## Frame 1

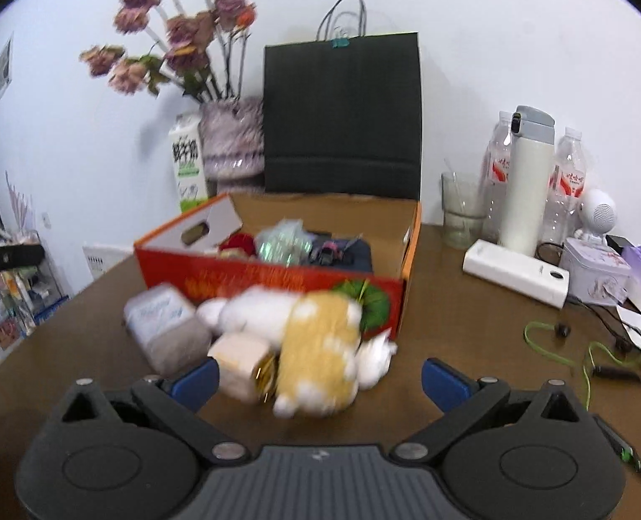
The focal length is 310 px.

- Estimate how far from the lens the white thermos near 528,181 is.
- Roughly 34.4 cm
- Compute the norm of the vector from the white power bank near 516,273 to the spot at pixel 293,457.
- Roughly 38.1 cm
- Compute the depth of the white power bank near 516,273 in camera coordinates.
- Roughly 33.6 cm
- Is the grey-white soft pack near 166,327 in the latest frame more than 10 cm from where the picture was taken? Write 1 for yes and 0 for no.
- 1
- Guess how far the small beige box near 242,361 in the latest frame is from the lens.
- Roughly 21.4 cm
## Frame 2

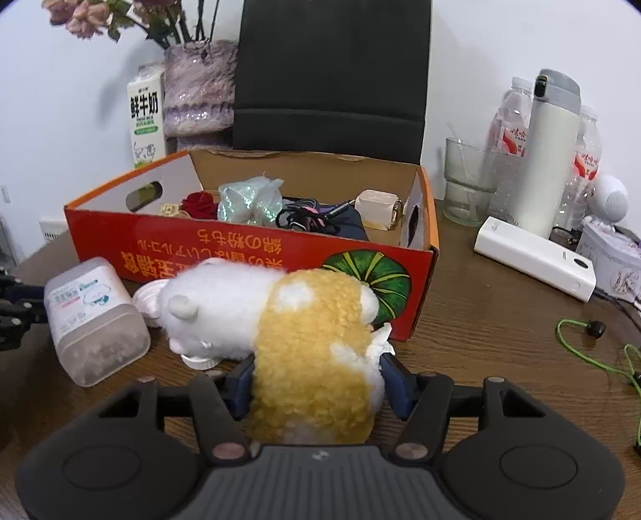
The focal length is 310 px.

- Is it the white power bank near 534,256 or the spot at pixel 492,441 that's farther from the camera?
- The white power bank near 534,256
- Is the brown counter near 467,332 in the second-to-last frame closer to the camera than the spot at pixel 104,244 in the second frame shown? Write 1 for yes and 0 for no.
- 0
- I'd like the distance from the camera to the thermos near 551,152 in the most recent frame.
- Roughly 27.2 cm
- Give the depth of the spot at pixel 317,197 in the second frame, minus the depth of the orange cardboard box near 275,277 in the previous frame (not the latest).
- 12.1 cm
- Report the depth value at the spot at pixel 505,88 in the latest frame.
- Roughly 36.9 cm
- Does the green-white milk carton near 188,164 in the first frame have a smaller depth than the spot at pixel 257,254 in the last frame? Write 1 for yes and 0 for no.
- 0
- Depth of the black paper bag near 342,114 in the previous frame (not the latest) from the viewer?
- Roughly 43.7 cm
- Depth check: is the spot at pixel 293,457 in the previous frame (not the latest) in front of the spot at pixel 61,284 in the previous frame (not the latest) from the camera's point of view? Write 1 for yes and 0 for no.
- 1
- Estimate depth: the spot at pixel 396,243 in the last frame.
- Roughly 32.5 cm
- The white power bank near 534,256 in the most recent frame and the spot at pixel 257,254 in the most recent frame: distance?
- Roughly 27.6 cm
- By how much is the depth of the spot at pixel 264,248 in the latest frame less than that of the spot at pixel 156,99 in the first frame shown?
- 45.7 cm
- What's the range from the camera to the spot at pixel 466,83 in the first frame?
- Roughly 43.5 cm
